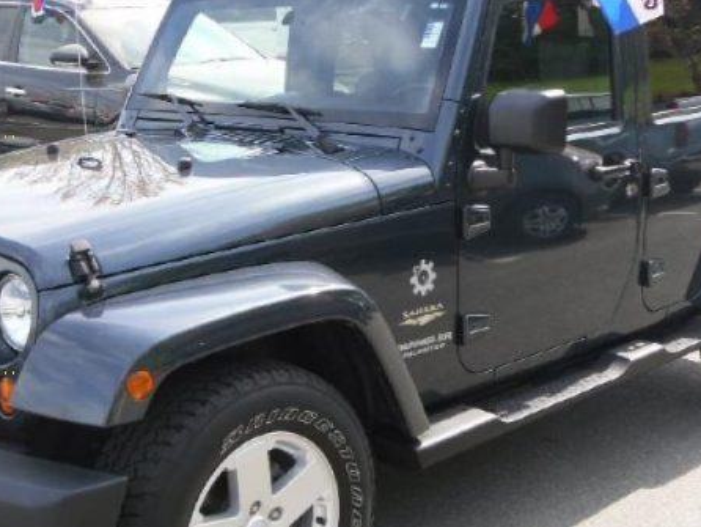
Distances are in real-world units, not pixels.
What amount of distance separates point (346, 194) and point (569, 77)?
1175 mm

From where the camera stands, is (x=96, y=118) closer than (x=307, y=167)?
No

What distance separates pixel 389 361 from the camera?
11.3 ft

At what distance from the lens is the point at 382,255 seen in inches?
142

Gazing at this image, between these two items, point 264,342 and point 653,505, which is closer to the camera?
point 264,342

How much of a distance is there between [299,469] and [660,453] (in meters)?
2.17

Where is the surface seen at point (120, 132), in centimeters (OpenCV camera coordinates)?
(-85, -48, 449)

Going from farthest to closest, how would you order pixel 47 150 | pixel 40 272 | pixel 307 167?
1. pixel 47 150
2. pixel 307 167
3. pixel 40 272

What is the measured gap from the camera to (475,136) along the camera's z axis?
3816 mm

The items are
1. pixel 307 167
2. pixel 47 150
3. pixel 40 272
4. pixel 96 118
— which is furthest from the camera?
pixel 96 118

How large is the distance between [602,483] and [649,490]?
0.17 meters

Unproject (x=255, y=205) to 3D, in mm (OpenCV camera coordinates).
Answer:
(-265, -162, 3379)

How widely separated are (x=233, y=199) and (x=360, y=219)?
39 centimetres

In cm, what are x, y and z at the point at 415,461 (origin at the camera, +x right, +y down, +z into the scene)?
(19, 59, 361)

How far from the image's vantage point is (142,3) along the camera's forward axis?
10355 mm

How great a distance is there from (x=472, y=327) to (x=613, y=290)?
2.76 ft

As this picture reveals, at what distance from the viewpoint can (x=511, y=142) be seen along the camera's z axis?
3680 millimetres

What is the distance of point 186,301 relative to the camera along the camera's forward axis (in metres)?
3.03

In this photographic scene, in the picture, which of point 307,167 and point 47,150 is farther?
point 47,150

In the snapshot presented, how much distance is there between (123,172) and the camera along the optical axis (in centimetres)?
374

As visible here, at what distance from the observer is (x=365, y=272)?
3554 millimetres

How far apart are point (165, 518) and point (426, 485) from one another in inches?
73.3

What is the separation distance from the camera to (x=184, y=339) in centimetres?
290
